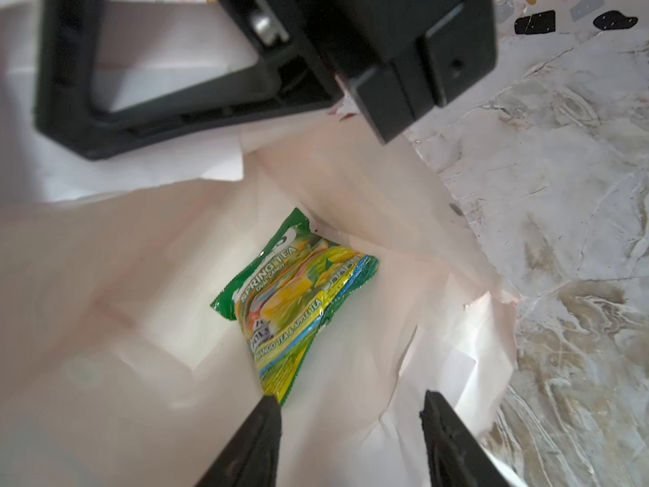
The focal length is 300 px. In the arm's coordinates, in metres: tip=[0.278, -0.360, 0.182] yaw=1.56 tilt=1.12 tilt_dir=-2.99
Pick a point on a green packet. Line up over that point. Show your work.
Green packet: pixel (285, 294)
Going straight down, the gripper lands at: (423, 442)
Offset right in the picture ≈ -0.084 m
Offset up in the picture ≈ 0.089 m
Picture right, in the arm's axes = (cos(yaw), sin(yaw)) = (cos(1.56), sin(1.56)) = (0.011, 1.000)
Picture up, in the arm's axes = (-sin(yaw), cos(yaw)) = (-1.000, 0.011)
Move = offset right × picture right + offset up × picture up = -0.084 × (0.011, 1.000) + 0.089 × (-1.000, 0.011) = (-0.090, -0.083) m
Target = tip + move = (0.278, -0.360) + (-0.090, -0.083) = (0.188, -0.443) m
Length of the move = √((-0.090)² + (-0.083)²) = 0.122 m
Lined up to begin with (within 0.02 m)? 0.122 ≥ 0.02, so no
